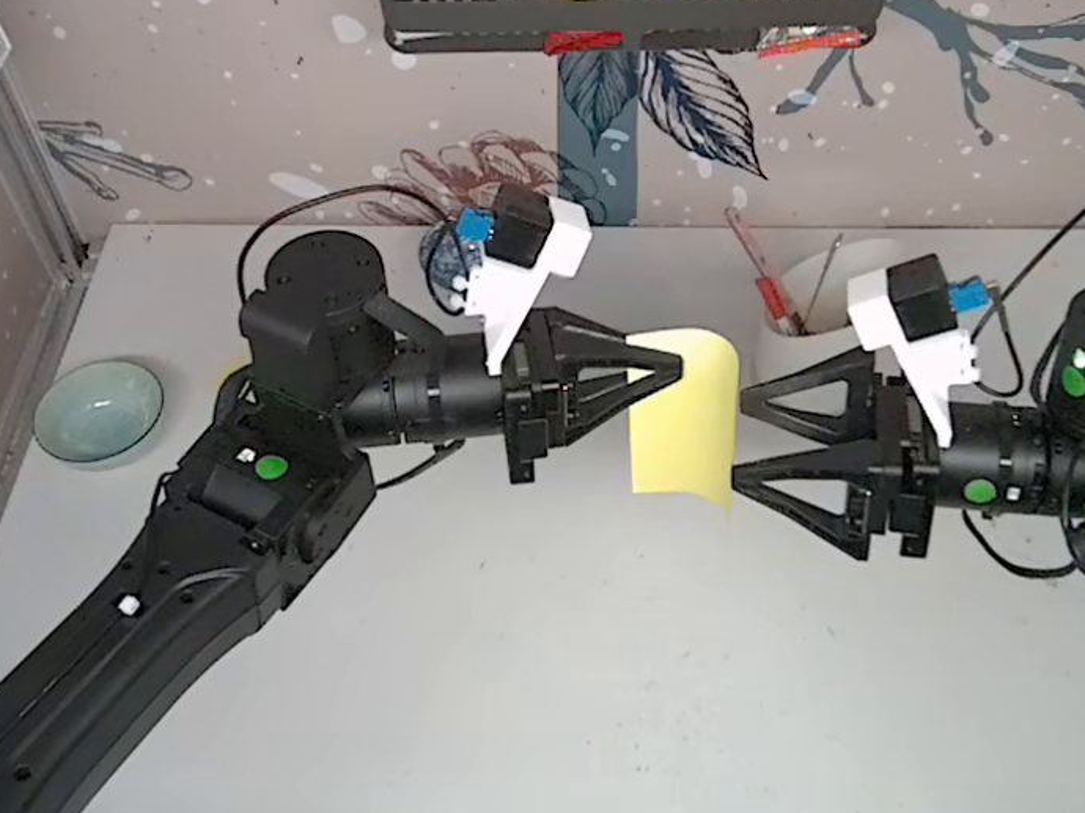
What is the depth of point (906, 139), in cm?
121.3
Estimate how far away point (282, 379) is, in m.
0.553
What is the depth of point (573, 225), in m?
0.569
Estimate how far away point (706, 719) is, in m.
0.902
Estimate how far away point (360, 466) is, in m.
0.571
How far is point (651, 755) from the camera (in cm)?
88.7
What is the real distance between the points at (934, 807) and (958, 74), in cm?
70.2
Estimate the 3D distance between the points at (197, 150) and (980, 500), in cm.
90.2
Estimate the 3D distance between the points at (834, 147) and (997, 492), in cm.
70.2
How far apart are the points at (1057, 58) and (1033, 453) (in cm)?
71.8
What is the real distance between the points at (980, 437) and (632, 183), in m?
0.714
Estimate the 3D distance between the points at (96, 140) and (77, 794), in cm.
86.9
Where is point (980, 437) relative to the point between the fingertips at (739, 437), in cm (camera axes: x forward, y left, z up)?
-5.1, -11.5, 0.5
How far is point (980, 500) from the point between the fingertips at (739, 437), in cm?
12.8
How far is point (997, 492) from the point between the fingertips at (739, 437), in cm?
13.6
